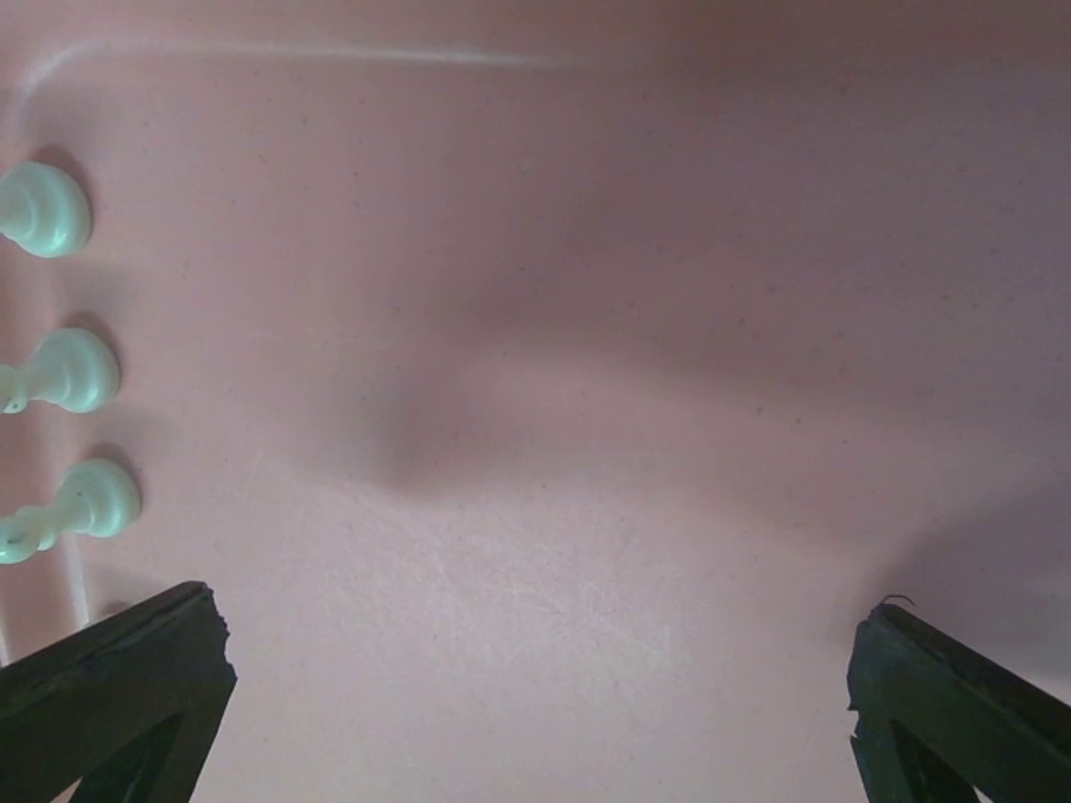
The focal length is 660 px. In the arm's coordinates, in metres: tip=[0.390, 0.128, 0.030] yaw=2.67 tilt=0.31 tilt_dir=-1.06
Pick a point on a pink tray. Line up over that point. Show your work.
Pink tray: at (586, 335)
Going straight down, the gripper lands at: (567, 578)
Gap right in the picture ≈ 0.002 m
Gap up in the picture ≈ 0.042 m
Picture right, in the arm's axes = (cos(yaw), sin(yaw)) = (cos(2.67), sin(2.67)) = (-0.891, 0.454)
Picture up, in the arm's axes = (-sin(yaw), cos(yaw)) = (-0.454, -0.891)
Move = gap right · picture right + gap up · picture up = 0.002 · (-0.891, 0.454) + 0.042 · (-0.454, -0.891) = (-0.021, -0.037) m
Target = tip + move = (0.390, 0.128) + (-0.021, -0.037) = (0.369, 0.091) m
Length of the move = √((-0.021)² + (-0.037)²) = 0.043 m
Lined up already (within 0.02 m)? 0.043 ≥ 0.02, so no
